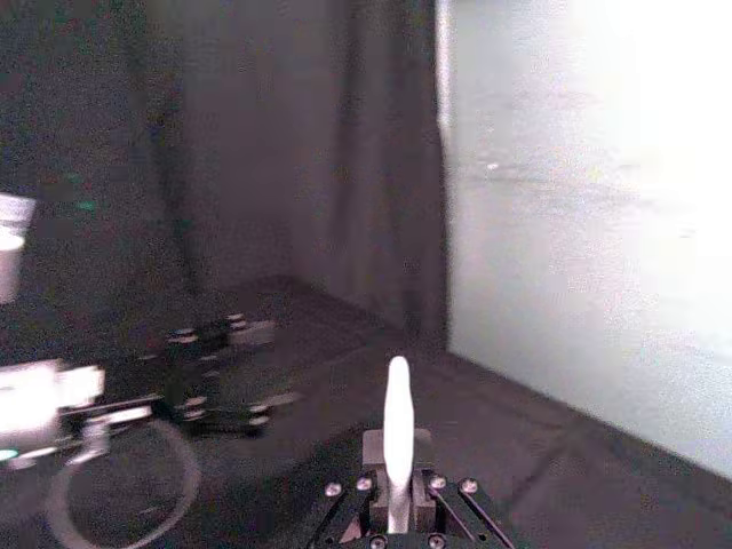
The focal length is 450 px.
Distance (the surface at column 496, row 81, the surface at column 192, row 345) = 0.640 metres
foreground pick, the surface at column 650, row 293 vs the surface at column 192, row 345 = the surface at column 192, row 345
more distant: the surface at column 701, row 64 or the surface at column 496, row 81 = the surface at column 496, row 81
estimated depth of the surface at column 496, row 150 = 0.771 metres
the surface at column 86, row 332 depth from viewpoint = 0.703 metres
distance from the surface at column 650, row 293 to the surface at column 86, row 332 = 0.855 metres
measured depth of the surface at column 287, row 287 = 0.810 metres
